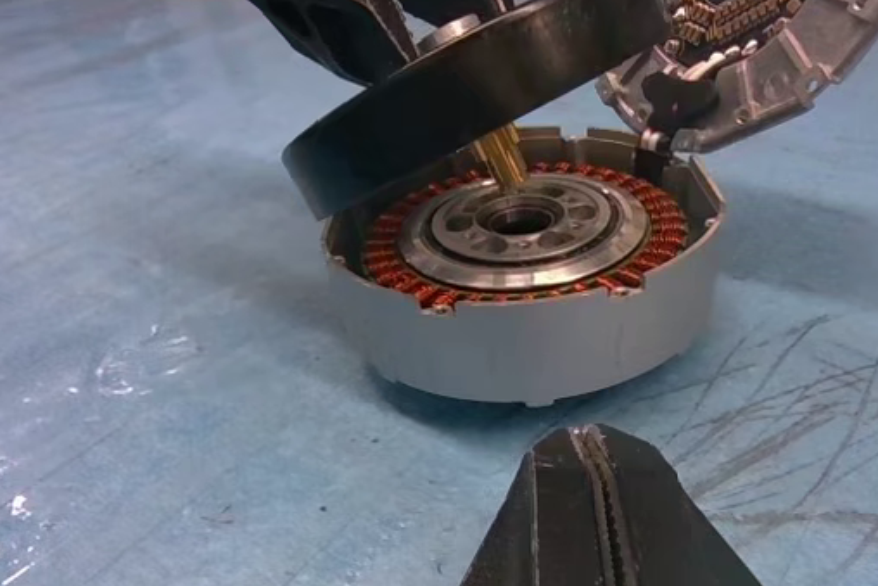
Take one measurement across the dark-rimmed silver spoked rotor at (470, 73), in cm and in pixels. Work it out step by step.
True span ≈ 1.6 cm
Edge pixels: (453, 41), (500, 127)
Apparent span = √((500 − 453)² + (127 − 41)²) = 98 px
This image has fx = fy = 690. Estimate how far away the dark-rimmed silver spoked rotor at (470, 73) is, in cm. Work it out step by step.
Distance from the camera = focal length × true span / apparent span = 690 × 1.6 / 98 = 11.3 cm
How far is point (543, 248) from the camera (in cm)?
16.2
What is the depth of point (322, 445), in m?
0.16
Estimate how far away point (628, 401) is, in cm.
15.9
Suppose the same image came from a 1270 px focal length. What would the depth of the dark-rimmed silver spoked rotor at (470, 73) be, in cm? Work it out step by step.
Distance from the camera = focal length × true span / apparent span = 1270 × 1.6 / 98 = 20.7 cm
